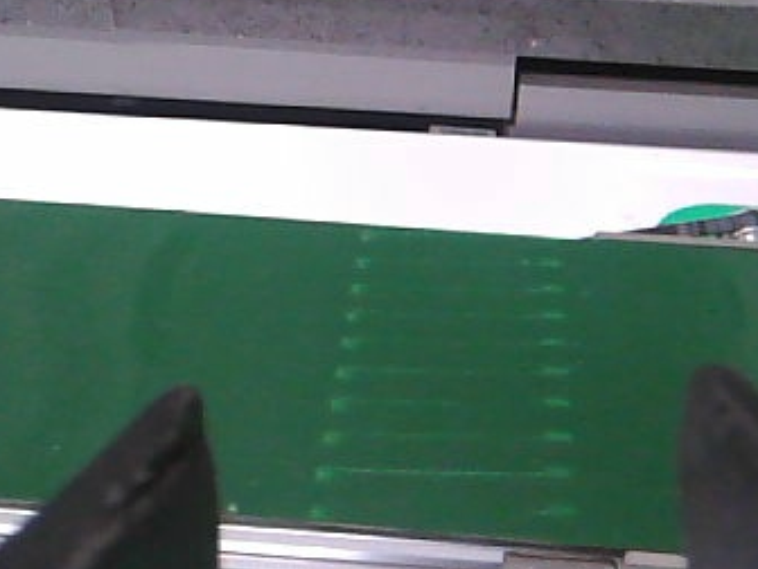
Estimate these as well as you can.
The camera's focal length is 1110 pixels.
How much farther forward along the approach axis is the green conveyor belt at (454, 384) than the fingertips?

The green conveyor belt at (454, 384) is 23.0 centimeters ahead.

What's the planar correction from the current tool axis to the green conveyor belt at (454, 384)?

In the gripper frame, pointing the fingers straight at the green conveyor belt at (454, 384) calls for a shift of 0.2 centimeters right and 13.5 centimeters down.

